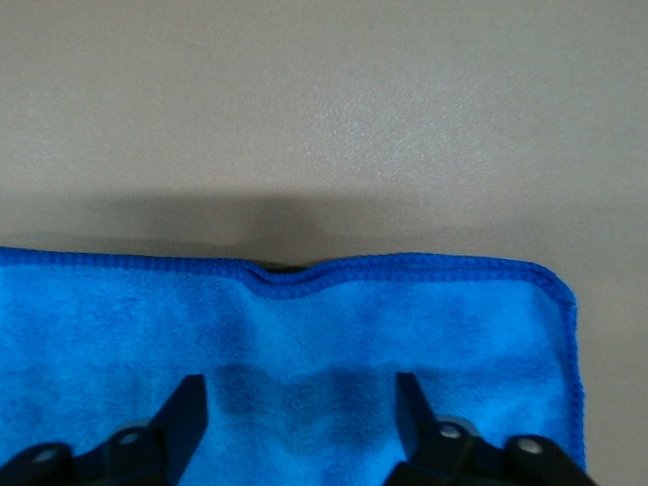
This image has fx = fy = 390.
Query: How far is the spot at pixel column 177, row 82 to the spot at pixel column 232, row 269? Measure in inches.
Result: 2.8 in
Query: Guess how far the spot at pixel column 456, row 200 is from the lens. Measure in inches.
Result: 5.9 in
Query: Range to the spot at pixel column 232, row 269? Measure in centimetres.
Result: 14.7 cm
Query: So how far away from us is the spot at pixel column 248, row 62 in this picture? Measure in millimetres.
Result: 142 mm
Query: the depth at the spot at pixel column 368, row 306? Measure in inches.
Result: 5.9 in
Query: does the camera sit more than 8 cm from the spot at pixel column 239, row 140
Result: yep
